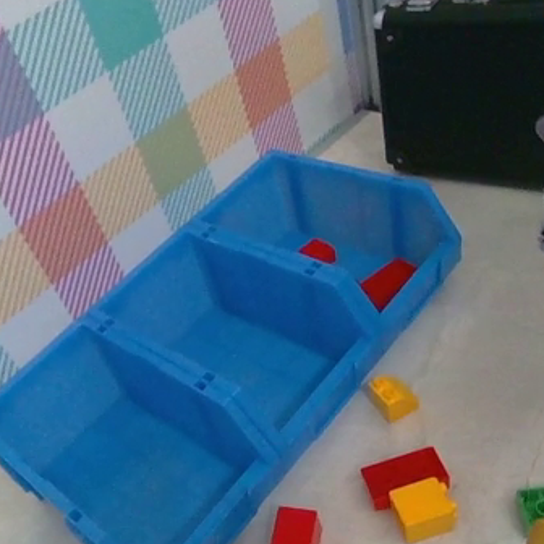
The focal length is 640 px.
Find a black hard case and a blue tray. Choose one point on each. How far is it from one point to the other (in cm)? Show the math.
Black hard case: at (505, 52), depth ≈ 64.2 cm
Blue tray: at (164, 413), depth ≈ 63.2 cm
Gap in the image plane ≈ 50.4 cm
Depth gap = 64.2 − 63.2 = 1.0 cm
Straight-line distance = √(gap in the image plane² + depth gap²) = √(50.4² + 1.0²) = 50.4 cm
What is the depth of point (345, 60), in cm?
95.4
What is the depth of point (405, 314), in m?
0.614
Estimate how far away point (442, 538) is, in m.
0.495
